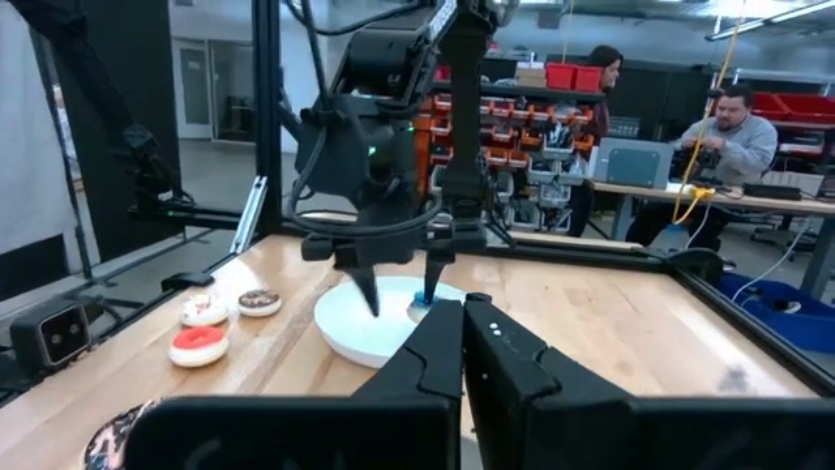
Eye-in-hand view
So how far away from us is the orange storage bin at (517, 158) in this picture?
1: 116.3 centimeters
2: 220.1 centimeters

2: 220.1 centimeters

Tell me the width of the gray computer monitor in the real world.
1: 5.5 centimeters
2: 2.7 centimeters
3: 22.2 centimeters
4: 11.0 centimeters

3: 22.2 centimeters

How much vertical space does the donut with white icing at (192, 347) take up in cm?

2.1 centimeters.

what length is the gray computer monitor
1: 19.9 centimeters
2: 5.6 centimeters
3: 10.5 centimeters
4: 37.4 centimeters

4: 37.4 centimeters

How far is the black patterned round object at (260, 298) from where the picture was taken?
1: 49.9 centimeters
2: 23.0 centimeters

1: 49.9 centimeters

